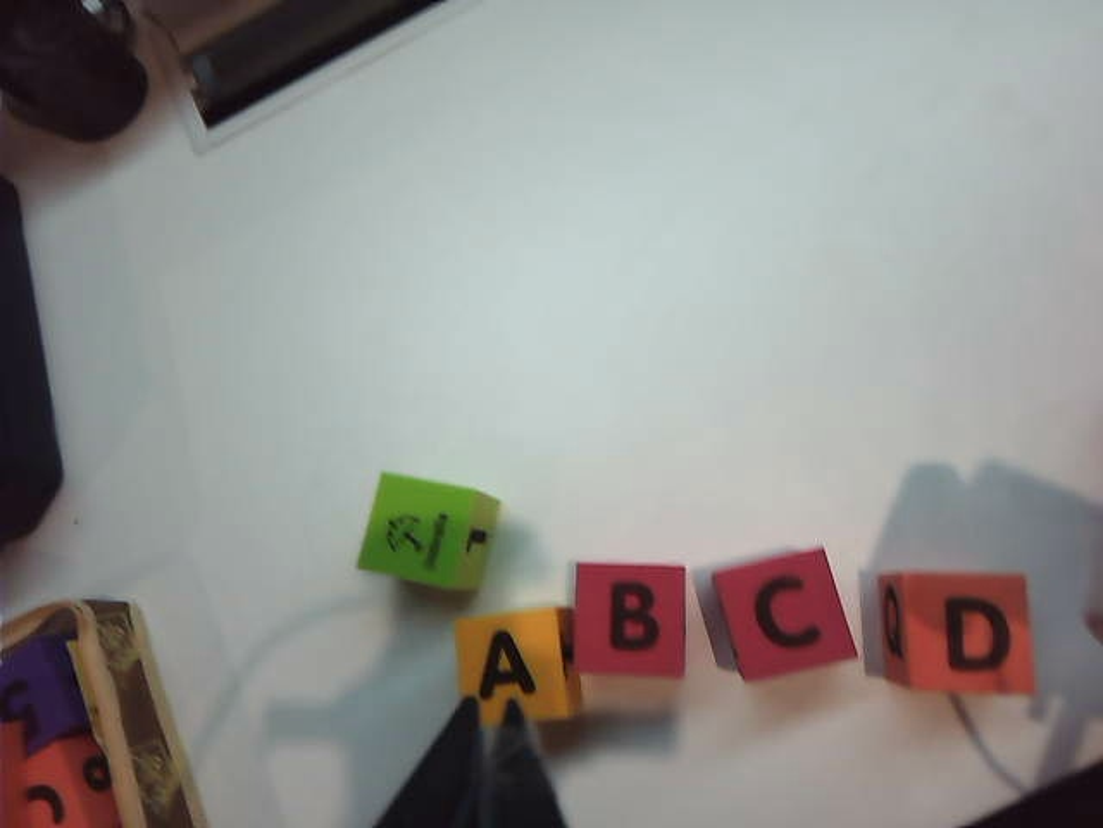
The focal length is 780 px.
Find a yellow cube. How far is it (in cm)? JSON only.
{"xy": [510, 654], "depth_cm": 36.5}
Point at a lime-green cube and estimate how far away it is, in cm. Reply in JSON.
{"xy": [431, 530], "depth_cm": 38.7}
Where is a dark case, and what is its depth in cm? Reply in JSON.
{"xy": [28, 439], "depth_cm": 46.4}
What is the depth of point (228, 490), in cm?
46.7
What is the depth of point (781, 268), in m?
0.439
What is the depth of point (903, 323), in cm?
42.0
